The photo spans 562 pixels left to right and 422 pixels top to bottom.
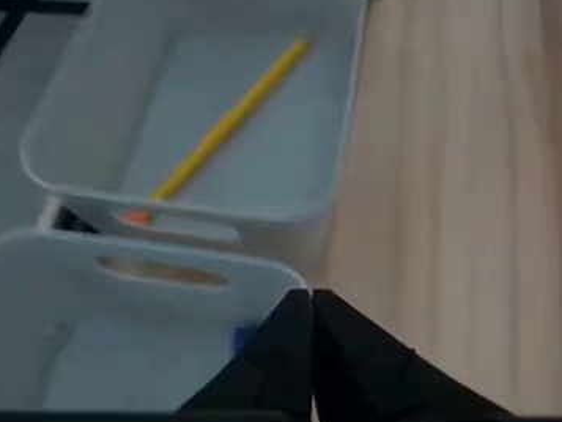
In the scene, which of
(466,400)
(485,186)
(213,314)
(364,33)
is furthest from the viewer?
(364,33)

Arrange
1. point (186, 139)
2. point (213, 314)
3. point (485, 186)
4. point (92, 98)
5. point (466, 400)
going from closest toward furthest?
point (466, 400), point (213, 314), point (92, 98), point (485, 186), point (186, 139)

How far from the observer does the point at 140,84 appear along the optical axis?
12.39 inches

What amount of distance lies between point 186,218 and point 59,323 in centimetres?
9.4

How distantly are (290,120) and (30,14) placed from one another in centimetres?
168.8

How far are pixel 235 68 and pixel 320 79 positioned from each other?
0.057m

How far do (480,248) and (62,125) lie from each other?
21.9 cm

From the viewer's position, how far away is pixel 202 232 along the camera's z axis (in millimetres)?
227

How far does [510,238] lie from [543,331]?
5.1 centimetres

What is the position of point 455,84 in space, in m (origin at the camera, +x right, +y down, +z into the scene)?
(0.110, -0.079, 0.325)

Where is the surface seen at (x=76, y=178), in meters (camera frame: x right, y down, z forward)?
(-0.103, -0.016, 0.256)

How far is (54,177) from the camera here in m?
0.233

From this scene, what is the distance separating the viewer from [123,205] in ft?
0.673

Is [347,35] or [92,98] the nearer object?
[92,98]

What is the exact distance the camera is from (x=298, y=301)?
97mm

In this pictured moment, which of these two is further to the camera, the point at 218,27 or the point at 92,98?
the point at 218,27

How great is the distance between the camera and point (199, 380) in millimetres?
239

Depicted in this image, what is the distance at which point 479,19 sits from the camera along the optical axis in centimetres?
35.2

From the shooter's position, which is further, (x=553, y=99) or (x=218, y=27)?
(x=218, y=27)

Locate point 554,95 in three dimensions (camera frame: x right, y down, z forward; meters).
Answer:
(0.167, -0.071, 0.316)

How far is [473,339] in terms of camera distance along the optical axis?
0.245 meters

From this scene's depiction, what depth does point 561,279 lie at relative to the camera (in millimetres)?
257
